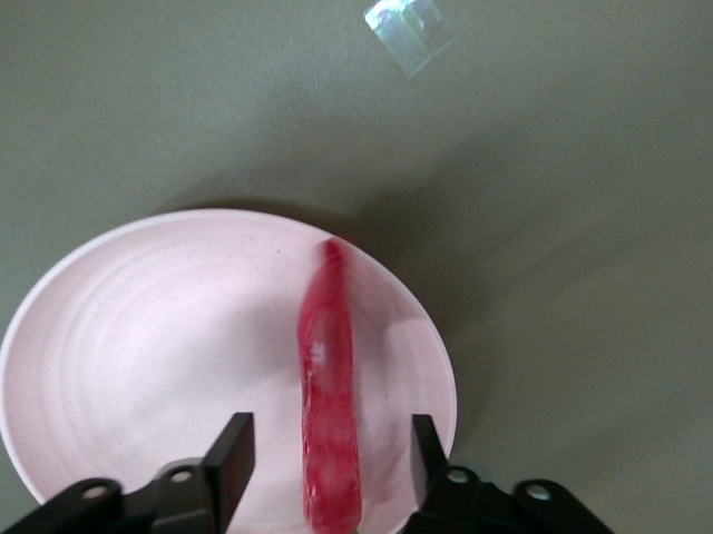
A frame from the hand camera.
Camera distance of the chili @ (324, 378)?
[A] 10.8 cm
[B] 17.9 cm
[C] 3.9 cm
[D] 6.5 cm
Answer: [B] 17.9 cm
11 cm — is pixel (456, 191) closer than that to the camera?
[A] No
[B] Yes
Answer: [A] No
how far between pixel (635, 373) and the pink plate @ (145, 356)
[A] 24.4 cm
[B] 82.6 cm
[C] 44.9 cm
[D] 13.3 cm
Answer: [A] 24.4 cm
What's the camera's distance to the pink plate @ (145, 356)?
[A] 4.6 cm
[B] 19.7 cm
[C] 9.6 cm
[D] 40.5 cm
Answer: [B] 19.7 cm
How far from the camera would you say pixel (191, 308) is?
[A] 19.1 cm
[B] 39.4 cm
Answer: [A] 19.1 cm
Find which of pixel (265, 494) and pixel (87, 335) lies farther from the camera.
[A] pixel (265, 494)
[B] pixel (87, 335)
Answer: [A] pixel (265, 494)
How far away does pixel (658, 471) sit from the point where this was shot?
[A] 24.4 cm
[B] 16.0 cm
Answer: [A] 24.4 cm
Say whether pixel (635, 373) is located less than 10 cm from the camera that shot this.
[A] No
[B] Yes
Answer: [A] No
